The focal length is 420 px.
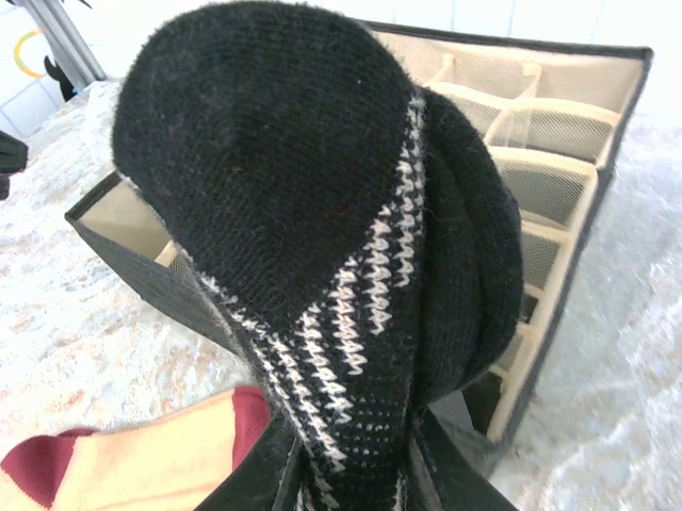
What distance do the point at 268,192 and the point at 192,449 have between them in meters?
0.281

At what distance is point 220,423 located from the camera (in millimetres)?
289

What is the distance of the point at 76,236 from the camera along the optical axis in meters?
0.443

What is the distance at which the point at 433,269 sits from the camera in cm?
6.6

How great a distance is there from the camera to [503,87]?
0.375 metres

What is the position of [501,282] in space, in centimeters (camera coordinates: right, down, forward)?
(2.7, 0.5, 7.1)

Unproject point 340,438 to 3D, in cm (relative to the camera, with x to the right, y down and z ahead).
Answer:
(-0.1, 2.7, 6.2)

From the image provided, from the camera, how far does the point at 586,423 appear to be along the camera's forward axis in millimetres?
252

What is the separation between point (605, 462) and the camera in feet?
0.779

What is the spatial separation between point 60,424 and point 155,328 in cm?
9.4

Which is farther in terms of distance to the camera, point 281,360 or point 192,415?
point 192,415

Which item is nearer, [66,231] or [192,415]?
[192,415]

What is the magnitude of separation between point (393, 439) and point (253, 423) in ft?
0.743

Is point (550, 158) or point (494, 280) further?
point (550, 158)

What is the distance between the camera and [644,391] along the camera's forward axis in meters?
0.257

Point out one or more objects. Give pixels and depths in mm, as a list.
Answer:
- black-and-white striped sock (310, 171): 55 mm

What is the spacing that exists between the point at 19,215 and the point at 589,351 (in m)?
0.598

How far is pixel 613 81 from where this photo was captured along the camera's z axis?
33.3 centimetres
